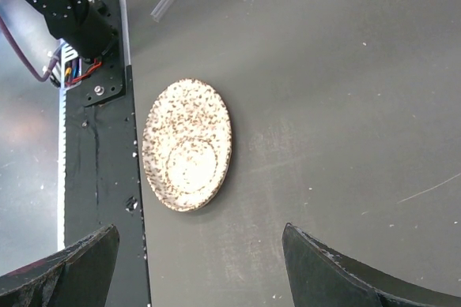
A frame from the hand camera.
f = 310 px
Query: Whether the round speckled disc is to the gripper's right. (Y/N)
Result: N.
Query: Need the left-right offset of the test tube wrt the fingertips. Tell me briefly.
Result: About 70mm to the left, I think.
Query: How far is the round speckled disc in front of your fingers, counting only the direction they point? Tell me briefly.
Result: 193mm in the pointing direction.
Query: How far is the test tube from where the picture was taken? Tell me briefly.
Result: Roughly 449mm.
